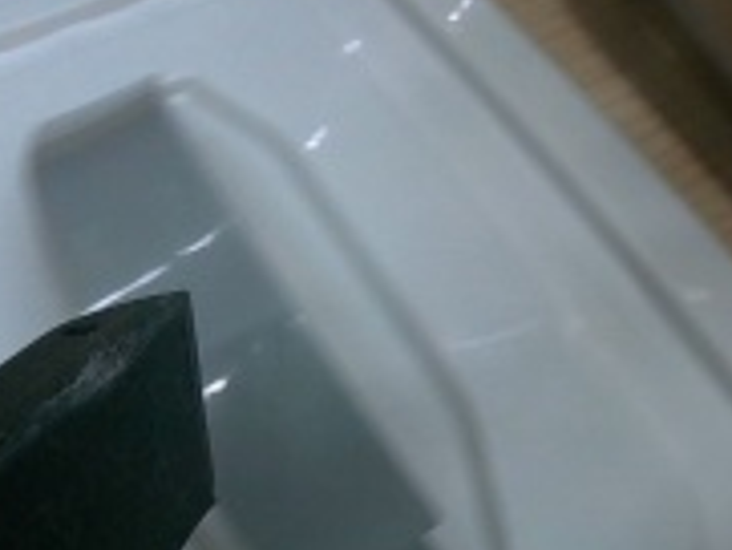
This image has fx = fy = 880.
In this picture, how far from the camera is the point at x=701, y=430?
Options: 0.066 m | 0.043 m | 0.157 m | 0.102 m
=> 0.157 m
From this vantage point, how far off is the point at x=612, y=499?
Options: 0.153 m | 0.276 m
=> 0.153 m
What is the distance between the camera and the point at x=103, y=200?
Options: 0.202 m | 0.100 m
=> 0.202 m
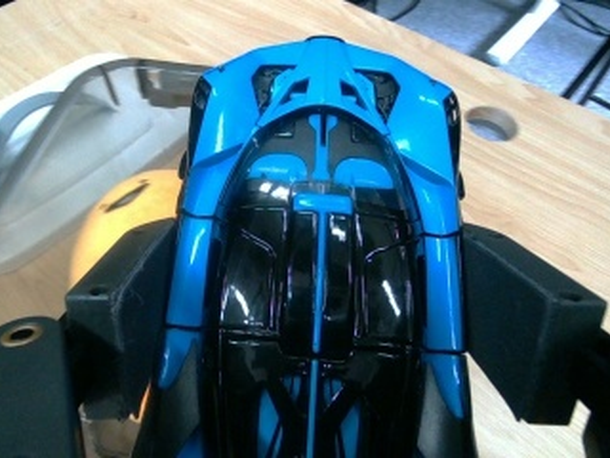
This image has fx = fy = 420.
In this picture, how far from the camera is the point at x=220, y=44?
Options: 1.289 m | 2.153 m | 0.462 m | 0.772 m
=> 0.462 m
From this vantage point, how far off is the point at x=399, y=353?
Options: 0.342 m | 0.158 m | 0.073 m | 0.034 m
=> 0.073 m
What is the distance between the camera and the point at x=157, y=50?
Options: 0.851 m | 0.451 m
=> 0.451 m
